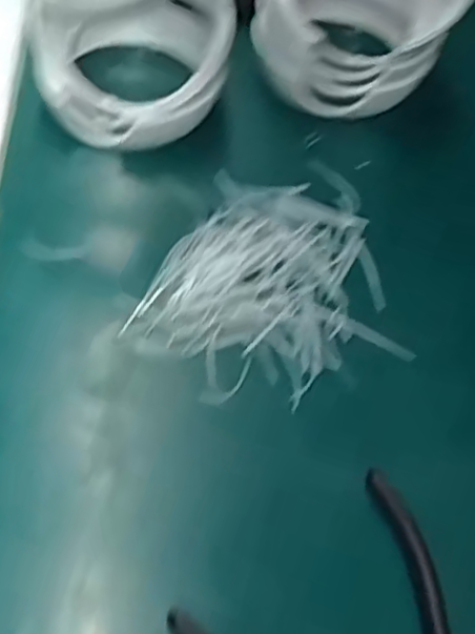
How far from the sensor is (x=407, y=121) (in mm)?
487

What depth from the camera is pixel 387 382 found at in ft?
1.21

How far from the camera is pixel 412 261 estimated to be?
0.44 m

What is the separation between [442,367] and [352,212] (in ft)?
0.35

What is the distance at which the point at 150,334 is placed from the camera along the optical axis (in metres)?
0.36

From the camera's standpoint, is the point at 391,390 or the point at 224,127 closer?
the point at 391,390

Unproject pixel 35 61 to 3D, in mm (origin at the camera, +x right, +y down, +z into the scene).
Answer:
(-124, -156, 415)

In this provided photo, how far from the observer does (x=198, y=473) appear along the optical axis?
1.084 ft

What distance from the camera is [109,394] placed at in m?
0.34

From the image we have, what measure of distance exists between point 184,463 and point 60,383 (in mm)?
75

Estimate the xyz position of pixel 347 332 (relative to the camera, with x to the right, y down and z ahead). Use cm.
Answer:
(5.8, 0.9, 37.9)

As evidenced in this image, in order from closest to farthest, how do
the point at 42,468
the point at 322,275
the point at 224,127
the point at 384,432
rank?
the point at 42,468 → the point at 384,432 → the point at 322,275 → the point at 224,127

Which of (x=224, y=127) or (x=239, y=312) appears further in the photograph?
(x=224, y=127)

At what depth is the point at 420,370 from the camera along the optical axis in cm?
37.6

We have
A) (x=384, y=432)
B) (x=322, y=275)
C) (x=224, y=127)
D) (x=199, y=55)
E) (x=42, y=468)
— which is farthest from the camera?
(x=199, y=55)

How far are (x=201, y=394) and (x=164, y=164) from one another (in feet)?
0.55

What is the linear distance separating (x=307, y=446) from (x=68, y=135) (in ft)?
0.80

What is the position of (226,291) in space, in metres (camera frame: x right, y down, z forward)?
(-0.007, -0.013, 0.382)

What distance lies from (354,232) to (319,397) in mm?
111

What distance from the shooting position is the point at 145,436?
1.096ft

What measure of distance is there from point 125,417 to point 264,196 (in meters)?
0.17

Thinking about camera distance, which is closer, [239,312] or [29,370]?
[29,370]

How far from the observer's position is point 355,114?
1.541 feet
